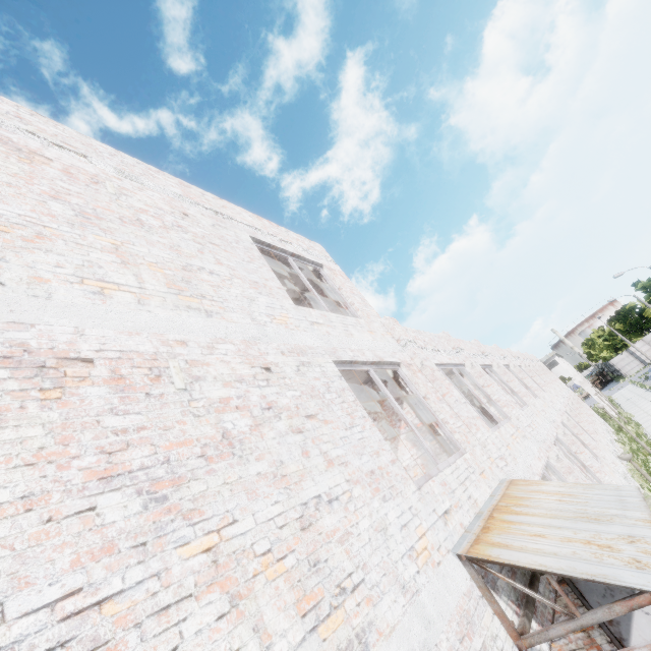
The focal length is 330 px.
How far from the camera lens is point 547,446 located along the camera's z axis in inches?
384

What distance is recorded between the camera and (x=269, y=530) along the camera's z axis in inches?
102

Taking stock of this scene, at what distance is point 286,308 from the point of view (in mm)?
5609

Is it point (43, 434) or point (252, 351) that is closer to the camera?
point (43, 434)

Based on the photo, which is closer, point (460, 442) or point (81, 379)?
point (81, 379)

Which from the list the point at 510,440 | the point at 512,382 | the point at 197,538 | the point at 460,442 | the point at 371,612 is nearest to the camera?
the point at 197,538

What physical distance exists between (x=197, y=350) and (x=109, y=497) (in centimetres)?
167

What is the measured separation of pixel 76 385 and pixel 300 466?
206 centimetres

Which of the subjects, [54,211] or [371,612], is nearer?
[371,612]

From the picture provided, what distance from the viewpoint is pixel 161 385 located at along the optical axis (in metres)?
2.92

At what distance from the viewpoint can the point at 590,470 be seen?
12.4m

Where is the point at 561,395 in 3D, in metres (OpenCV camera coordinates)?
(17.48, 5.15, 24.06)

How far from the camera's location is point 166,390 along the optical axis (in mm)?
2916

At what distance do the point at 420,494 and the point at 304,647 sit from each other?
2.45m

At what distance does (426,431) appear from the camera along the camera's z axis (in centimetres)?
723

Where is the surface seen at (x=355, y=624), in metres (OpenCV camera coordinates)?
(0.23, 2.28, 2.49)

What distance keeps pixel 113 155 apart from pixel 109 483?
228 inches

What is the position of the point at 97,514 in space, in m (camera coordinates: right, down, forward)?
(-1.39, 1.15, 1.98)

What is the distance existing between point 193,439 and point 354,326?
4802 millimetres

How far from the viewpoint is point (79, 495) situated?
1.99 metres

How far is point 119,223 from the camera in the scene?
4.30 metres

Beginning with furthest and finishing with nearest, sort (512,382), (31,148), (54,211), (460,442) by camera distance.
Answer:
(512,382) → (460,442) → (31,148) → (54,211)

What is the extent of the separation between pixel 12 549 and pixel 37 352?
1.35 m
